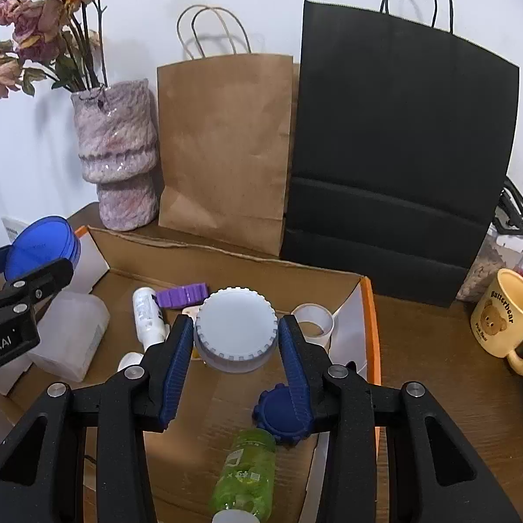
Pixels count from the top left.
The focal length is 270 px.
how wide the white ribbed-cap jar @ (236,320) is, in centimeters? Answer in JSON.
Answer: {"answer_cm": 3.5}
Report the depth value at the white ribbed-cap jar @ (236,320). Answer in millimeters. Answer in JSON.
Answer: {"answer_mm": 115}
